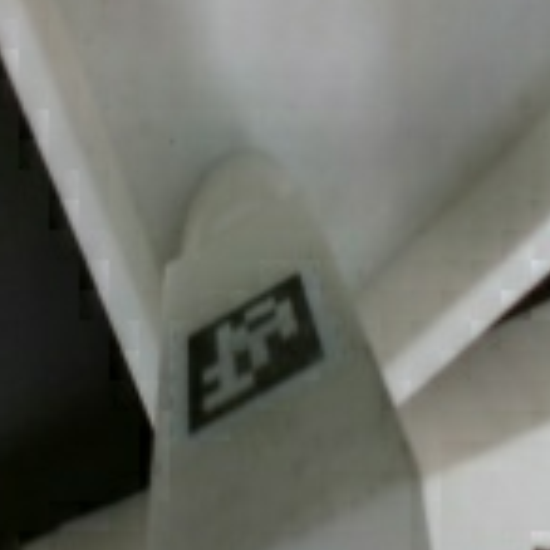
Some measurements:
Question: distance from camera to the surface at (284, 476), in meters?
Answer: Somewhere near 0.070 m.

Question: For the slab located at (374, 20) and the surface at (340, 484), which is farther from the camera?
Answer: the slab located at (374, 20)

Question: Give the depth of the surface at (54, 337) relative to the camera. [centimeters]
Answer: Depth: 15.1 cm.

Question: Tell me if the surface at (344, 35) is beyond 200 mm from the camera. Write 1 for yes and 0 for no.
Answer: 0

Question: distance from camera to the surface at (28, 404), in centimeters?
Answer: It's roughly 15.4 cm from the lens.

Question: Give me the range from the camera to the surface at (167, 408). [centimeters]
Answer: Around 8.7 cm.

